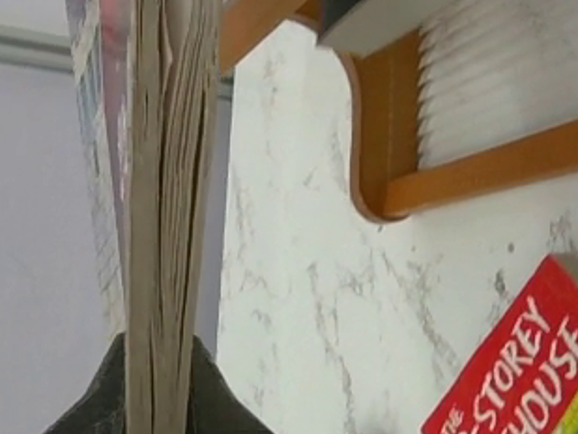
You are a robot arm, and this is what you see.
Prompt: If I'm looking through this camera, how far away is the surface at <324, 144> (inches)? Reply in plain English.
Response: The camera sees the surface at <324, 144> at a depth of 22.4 in.

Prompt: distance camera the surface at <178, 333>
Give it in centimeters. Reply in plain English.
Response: Measured from the camera, the surface at <178, 333> is 8.9 cm away.

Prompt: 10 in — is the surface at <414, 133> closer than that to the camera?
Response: no

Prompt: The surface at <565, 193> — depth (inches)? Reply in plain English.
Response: The range from the camera to the surface at <565, 193> is 13.9 in.

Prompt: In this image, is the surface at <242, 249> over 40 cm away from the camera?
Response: yes

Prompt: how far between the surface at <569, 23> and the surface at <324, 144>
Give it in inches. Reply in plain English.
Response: The Euclidean distance from the surface at <569, 23> to the surface at <324, 144> measures 9.1 in.

